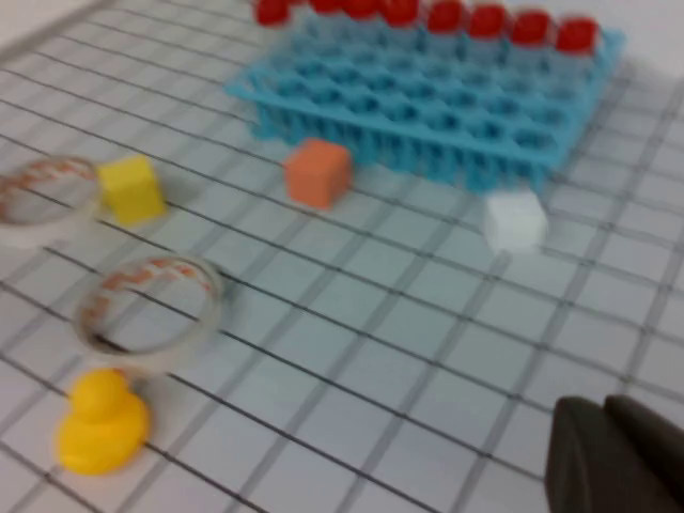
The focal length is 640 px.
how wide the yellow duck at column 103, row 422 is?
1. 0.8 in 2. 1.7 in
2. 1.7 in
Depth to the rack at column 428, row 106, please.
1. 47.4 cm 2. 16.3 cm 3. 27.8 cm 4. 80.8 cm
1. 47.4 cm
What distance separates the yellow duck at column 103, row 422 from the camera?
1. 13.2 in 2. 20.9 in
1. 13.2 in
